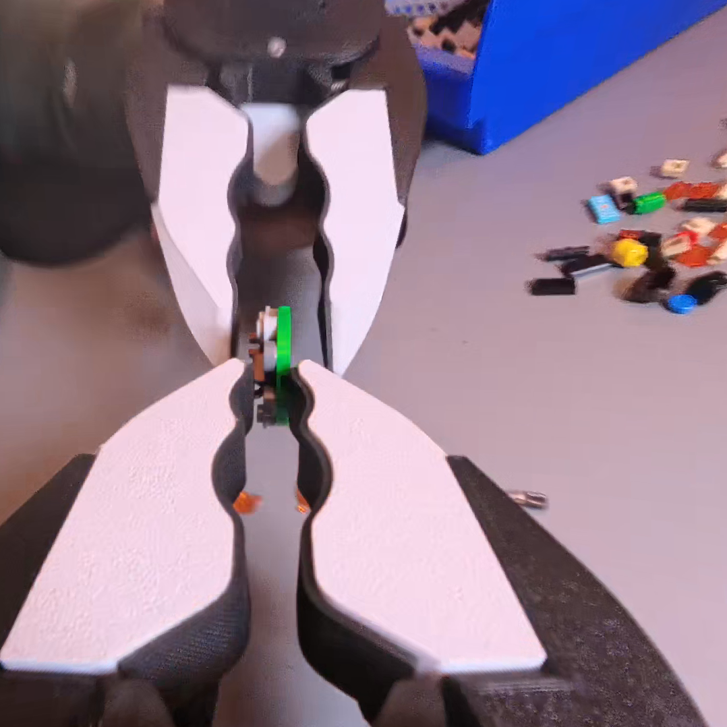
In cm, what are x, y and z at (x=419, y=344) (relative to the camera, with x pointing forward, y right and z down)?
(24.0, 2.1, -0.7)

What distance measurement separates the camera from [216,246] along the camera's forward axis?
15.8cm

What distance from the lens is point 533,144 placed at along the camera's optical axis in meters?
0.32

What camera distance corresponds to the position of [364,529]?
0.08 meters

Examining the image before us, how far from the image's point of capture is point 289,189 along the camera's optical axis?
21.1 centimetres

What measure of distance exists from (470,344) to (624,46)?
213mm

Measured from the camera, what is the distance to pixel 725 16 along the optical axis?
37.1 centimetres

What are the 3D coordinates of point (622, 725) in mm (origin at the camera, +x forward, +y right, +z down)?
(60, 27, 39)

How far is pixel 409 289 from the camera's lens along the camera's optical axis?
26.3cm

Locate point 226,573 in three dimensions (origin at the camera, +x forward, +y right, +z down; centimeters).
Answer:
(7.0, -1.9, 2.9)

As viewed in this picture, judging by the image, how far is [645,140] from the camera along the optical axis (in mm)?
307

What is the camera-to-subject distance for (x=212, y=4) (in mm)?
180

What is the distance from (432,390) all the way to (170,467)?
0.15m

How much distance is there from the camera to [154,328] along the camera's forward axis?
270 millimetres
